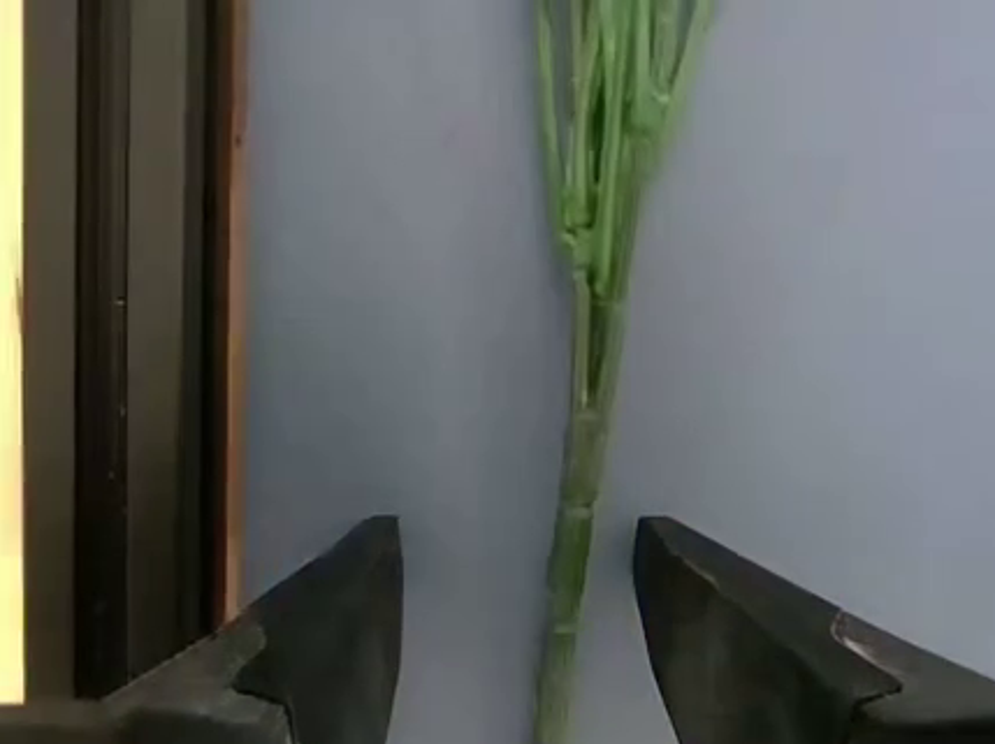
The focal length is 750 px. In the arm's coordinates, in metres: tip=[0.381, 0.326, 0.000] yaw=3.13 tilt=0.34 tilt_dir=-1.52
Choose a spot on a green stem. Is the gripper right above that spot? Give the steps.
Green stem: pixel (576, 522)
Going straight down, the gripper lands at: (517, 555)
Gap right in the image ≈ 0.008 m
Gap up in the image ≈ 0.005 m
Image right, in the arm's axes = (cos(yaw), sin(yaw)) = (cos(3.13), sin(3.13)) = (-1.000, 0.012)
Image up, in the arm's axes = (-sin(yaw), cos(yaw)) = (-0.012, -1.000)
Move = gap right × image right + gap up × image up = 0.008 × (-1.000, 0.012) + 0.005 × (-0.012, -1.000) = (-0.008, -0.005) m
Target = tip + move = (0.381, 0.326) + (-0.008, -0.005) = (0.373, 0.321) m
Distance to move = √((-0.008)² + (-0.005)²) = 0.009 m
Lined up (within 0.02 m)? 0.009 < 0.02, so yes
